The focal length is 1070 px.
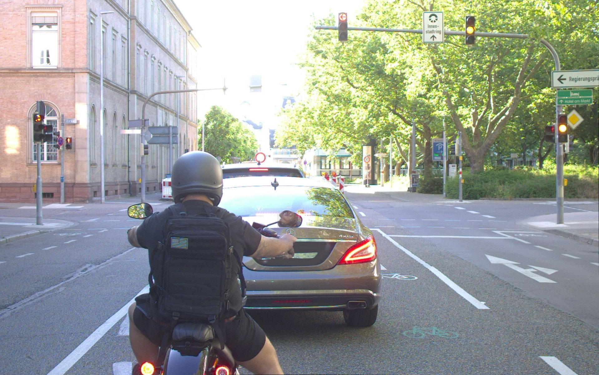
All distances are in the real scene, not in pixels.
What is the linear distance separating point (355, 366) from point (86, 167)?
41.3 metres

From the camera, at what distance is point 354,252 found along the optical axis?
30.2 ft

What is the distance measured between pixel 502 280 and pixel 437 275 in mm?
964

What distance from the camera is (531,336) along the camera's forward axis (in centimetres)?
998

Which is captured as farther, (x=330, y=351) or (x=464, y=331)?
(x=464, y=331)

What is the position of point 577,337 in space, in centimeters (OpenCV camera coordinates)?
(260, 142, 994)

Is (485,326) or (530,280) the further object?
(530,280)

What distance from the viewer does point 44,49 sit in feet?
160

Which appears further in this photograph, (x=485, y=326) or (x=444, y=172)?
(x=444, y=172)

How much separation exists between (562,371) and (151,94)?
56.0m

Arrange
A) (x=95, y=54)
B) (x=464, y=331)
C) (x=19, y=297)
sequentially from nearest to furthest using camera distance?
(x=464, y=331), (x=19, y=297), (x=95, y=54)

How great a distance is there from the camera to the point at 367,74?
7773 centimetres

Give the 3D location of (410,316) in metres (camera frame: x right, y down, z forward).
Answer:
(1.18, 1.37, 11.16)

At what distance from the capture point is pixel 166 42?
70.8 m

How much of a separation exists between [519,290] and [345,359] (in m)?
5.76

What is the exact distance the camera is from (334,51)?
243ft

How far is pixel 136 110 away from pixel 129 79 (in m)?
2.94

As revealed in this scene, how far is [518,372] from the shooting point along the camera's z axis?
814cm

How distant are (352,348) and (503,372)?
1468 millimetres

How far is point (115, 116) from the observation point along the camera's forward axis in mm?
53822

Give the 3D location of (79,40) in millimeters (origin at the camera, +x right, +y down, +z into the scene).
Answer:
(-9845, -6401, 48316)

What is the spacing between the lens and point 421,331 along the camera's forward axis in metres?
10.1

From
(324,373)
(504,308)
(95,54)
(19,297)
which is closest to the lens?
(324,373)
